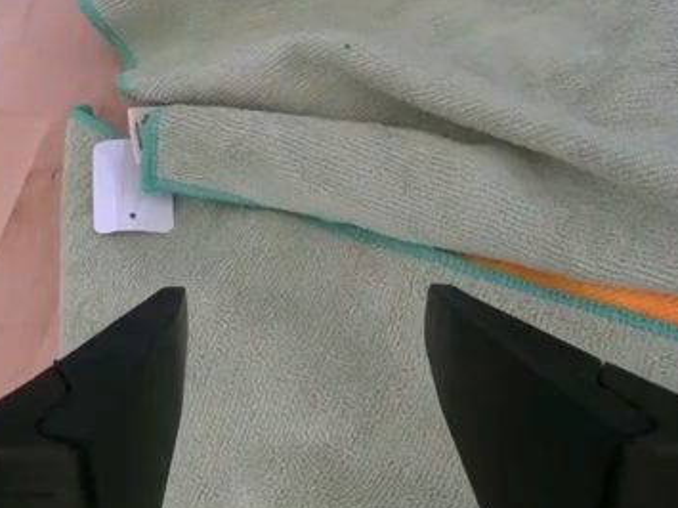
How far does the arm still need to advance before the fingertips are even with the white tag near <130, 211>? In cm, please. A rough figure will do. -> About 15 centimeters.
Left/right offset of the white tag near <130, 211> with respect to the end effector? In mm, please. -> Left: 63 millimeters.
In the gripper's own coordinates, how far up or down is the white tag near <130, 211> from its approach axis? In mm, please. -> Down: 35 millimeters.
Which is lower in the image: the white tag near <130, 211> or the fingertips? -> The fingertips.
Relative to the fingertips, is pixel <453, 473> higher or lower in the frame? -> Lower.
